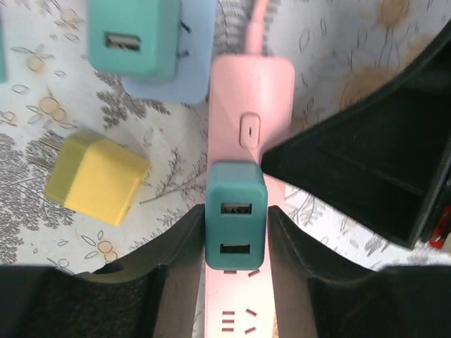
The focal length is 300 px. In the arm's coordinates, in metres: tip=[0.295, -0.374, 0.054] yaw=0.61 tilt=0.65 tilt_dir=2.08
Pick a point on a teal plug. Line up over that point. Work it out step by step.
Teal plug: at (237, 190)
Spot straight below the gripper: (237, 210)
Gap right in the image ~ -0.002 m
Gap up in the image ~ 0.016 m
Image right, in the arm's axes = (cos(yaw), sin(yaw)) = (cos(0.61), sin(0.61)) = (0.820, 0.573)
Image up, in the arm's axes = (-sin(yaw), cos(yaw)) = (-0.573, 0.820)
Move = gap right * image right + gap up * image up = -0.002 * (0.820, 0.573) + 0.016 * (-0.573, 0.820) = (-0.011, 0.012) m
New position = tip + move = (0.295, -0.374) + (-0.011, 0.012) = (0.284, -0.362) m
Distance to move = sqrt((-0.011)**2 + 0.012**2) = 0.016 m
Lined up before the move (within 0.02 m)? 0.016 < 0.02, so yes
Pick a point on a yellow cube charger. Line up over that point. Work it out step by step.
Yellow cube charger: at (98, 176)
Spot straight below the gripper: (237, 210)
Gap right in the image ~ -0.074 m
Gap up in the image ~ 0.013 m
Image right, in the arm's axes = (cos(yaw), sin(yaw)) = (cos(0.61), sin(0.61)) = (0.820, 0.573)
Image up, in the arm's axes = (-sin(yaw), cos(yaw)) = (-0.573, 0.820)
Move = gap right * image right + gap up * image up = -0.074 * (0.820, 0.573) + 0.013 * (-0.573, 0.820) = (-0.068, -0.032) m
New position = tip + move = (0.295, -0.374) + (-0.068, -0.032) = (0.227, -0.406) m
Distance to move = sqrt((-0.068)**2 + (-0.032)**2) = 0.075 m
Lined up before the move (within 0.02 m)? 0.075 >= 0.02, so no
